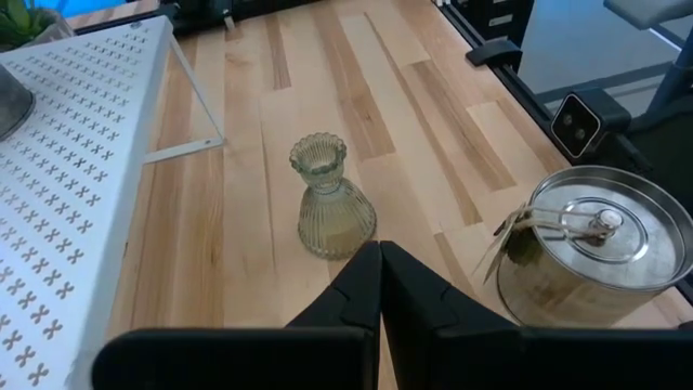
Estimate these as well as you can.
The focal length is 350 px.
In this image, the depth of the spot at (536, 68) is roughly 165.0 cm.
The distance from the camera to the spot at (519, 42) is 84.4 cm.
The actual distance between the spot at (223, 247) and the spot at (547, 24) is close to 221.5 cm.
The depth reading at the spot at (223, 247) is 31.5 cm.
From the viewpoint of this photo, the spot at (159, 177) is 38.8 cm away.
